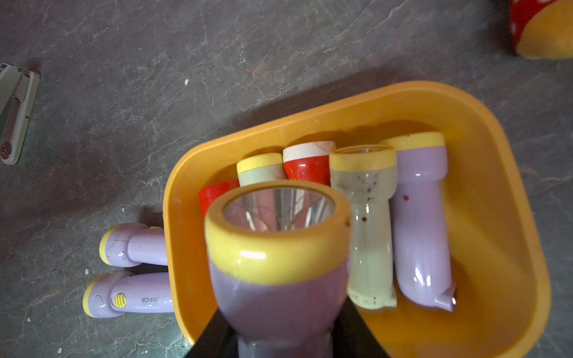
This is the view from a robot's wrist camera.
Prompt: What depth does the camera see the point at x=90, y=341 at (mm)?
Response: 274 millimeters or so.

Prompt: What depth does the camera see the point at x=61, y=295 at (mm)?
Response: 294 millimeters or so.

Prompt: What depth does the camera see the point at x=507, y=344 at (mm)?
Response: 114 millimeters or so.

Prompt: What depth does the camera see the point at x=461, y=87 at (mm)?
Response: 177 millimeters or so.

